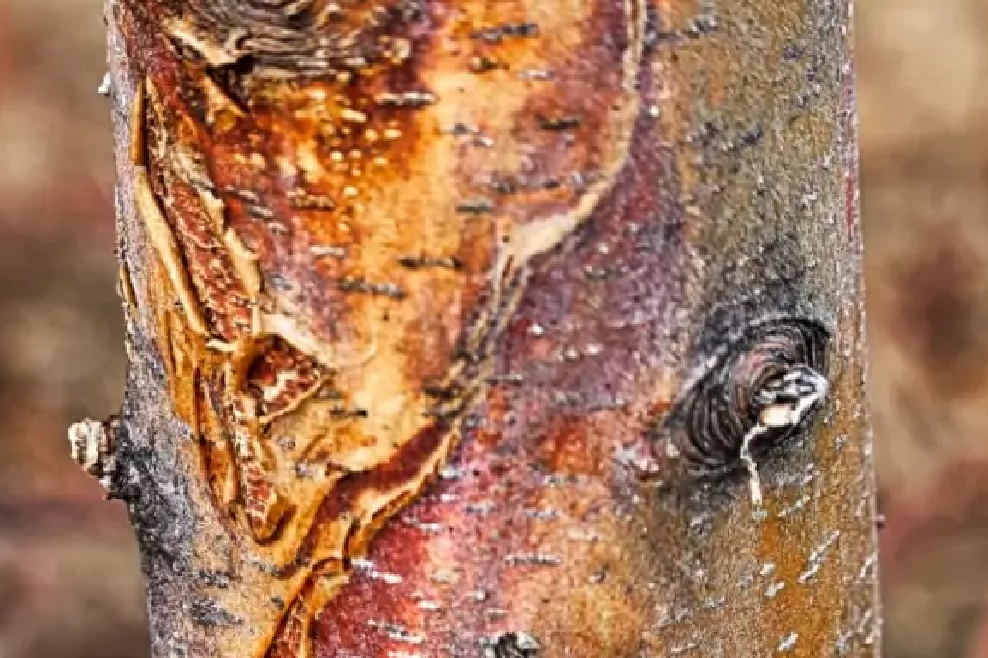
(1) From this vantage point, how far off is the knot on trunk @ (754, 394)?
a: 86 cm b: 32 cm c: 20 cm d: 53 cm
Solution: b
